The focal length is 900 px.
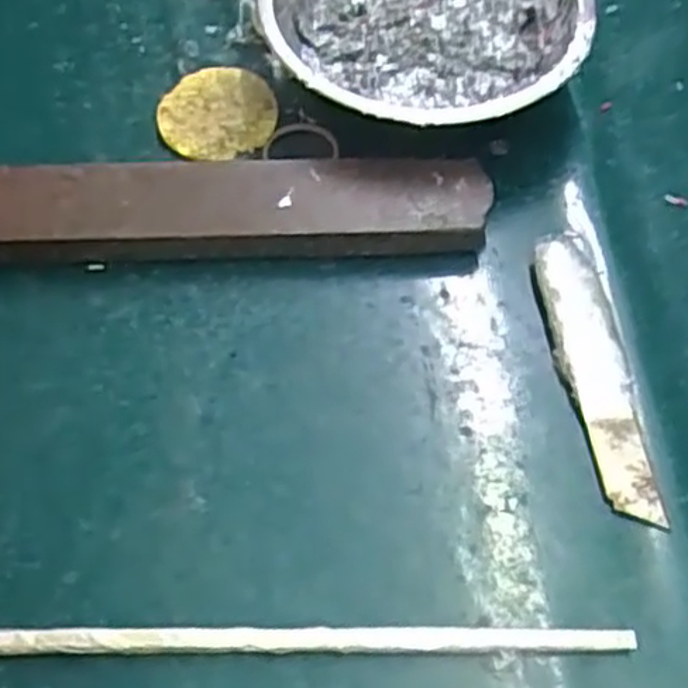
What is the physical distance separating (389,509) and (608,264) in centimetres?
11.7

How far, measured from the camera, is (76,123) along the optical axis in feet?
1.210

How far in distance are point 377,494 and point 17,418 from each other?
0.121 metres

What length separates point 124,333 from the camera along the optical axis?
311 millimetres

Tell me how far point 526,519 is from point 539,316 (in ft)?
0.235

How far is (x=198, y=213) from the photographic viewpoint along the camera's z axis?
314 mm

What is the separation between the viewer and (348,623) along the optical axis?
0.849 ft

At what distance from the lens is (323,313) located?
312 millimetres

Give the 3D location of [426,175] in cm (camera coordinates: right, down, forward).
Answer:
(3.0, -6.1, 32.2)

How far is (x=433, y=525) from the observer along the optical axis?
275mm

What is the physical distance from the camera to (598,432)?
0.943 ft

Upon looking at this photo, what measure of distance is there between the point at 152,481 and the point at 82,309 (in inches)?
2.83

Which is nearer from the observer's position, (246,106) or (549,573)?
(549,573)

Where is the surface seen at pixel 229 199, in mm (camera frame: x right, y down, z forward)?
(-41, -51, 317)

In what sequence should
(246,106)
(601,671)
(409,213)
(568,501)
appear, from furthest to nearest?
(246,106), (409,213), (568,501), (601,671)

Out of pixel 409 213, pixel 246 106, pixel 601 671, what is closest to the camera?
pixel 601 671

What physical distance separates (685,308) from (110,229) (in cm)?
20.2

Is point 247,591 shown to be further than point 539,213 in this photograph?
No

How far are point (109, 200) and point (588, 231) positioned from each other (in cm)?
17.2

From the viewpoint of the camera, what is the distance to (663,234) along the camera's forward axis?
32.6 centimetres

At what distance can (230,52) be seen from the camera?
14.66 inches

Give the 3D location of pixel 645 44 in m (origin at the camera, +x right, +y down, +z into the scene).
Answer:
(0.125, -0.125, 0.368)

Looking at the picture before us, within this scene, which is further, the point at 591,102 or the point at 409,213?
the point at 591,102
